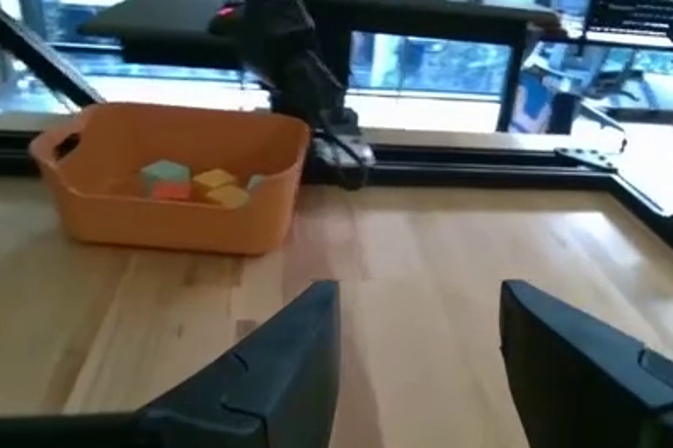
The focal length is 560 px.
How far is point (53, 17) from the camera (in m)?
2.909
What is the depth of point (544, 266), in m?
0.487
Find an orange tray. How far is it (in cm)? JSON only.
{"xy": [94, 152], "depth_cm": 50.5}
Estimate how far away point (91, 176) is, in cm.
50.5
